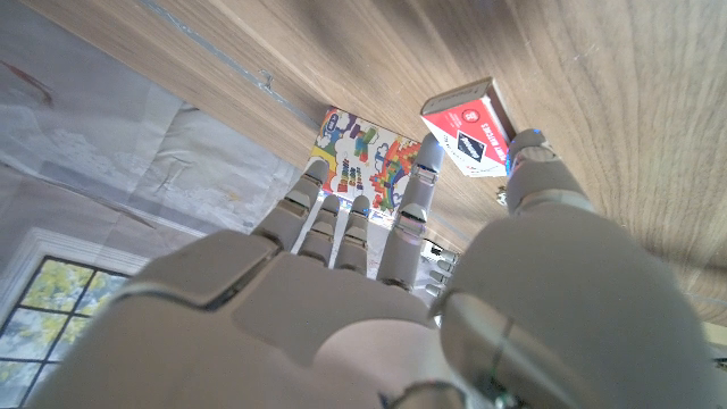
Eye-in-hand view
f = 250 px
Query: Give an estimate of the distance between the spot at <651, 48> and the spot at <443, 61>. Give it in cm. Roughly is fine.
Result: 10 centimeters
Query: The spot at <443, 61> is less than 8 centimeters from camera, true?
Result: no
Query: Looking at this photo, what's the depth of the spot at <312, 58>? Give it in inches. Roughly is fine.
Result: 9 inches
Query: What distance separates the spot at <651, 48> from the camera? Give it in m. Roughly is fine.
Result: 0.12 meters
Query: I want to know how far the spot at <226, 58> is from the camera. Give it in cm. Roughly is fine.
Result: 27 centimeters
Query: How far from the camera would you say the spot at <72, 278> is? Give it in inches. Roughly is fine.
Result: 15 inches
